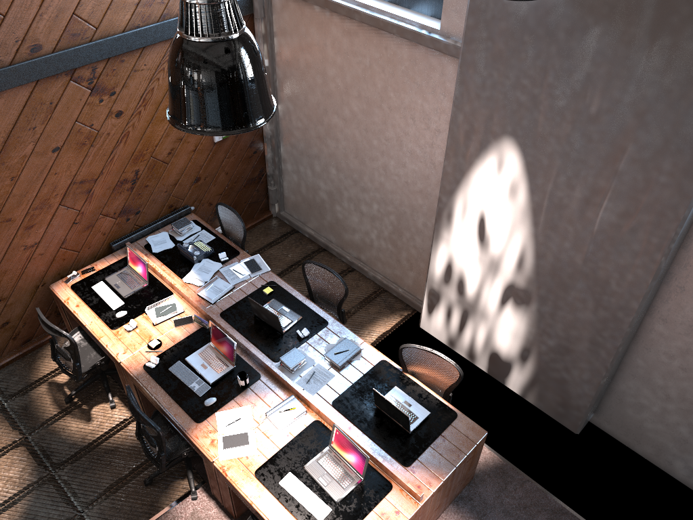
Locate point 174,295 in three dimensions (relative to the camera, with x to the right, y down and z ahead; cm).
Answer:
(-171, 35, 598)

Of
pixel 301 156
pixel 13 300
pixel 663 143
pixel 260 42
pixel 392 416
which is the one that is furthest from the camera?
pixel 301 156

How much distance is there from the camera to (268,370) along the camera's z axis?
5.29 metres

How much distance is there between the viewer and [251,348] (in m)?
5.38

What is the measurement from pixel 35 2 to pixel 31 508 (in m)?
4.19

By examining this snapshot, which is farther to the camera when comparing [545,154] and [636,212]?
[545,154]

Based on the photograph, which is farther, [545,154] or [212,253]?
[212,253]

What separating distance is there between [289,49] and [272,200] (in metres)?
2.12

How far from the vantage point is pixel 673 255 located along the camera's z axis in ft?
14.1

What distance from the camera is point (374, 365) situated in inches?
211

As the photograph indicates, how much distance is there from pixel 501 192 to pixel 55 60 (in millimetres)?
3909

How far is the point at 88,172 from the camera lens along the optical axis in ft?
19.3

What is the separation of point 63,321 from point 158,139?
225 centimetres

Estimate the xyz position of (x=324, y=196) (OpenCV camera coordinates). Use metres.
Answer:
(-0.27, -0.76, 7.24)

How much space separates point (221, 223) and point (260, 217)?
1278 mm

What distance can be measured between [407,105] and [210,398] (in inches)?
124

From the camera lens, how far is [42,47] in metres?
5.02

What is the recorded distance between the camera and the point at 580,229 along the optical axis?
4501 mm

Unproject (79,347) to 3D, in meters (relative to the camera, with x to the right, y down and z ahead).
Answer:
(-2.59, 0.85, 5.82)

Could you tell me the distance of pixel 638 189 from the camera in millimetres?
4024

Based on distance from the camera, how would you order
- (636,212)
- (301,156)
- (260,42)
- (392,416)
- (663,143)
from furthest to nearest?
(301,156)
(260,42)
(392,416)
(636,212)
(663,143)

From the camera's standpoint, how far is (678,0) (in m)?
3.34

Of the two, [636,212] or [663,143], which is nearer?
[663,143]
